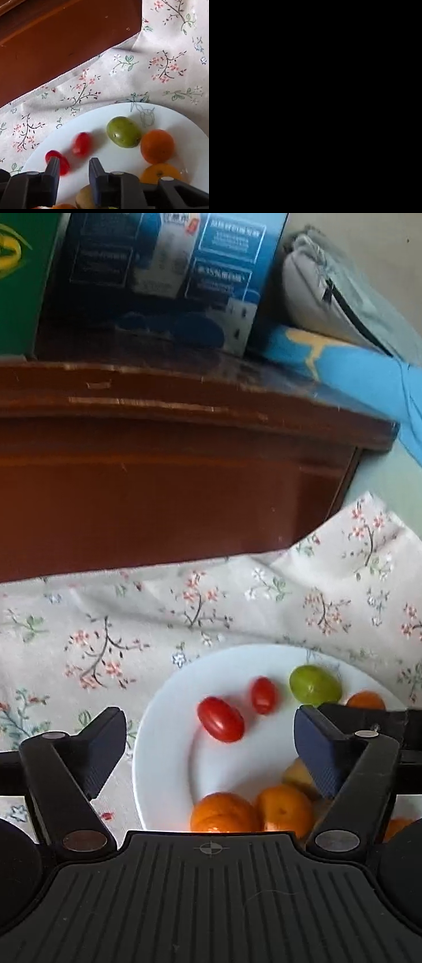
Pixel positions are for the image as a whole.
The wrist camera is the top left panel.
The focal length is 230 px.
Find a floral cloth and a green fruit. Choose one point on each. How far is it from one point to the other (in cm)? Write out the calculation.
Floral cloth: pixel (198, 62), depth ≈ 23.7 cm
Green fruit: pixel (123, 131), depth ≈ 20.6 cm
Difference across the image ≈ 12.7 cm
Depth difference = 23.7 - 20.6 = 3.1 cm
Straight-line distance = √(difference across the image² + depth difference²) = √(12.7² + 3.1²) = 13.1 cm
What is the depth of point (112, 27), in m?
0.298
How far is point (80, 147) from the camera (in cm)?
23.2
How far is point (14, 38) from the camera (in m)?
0.286
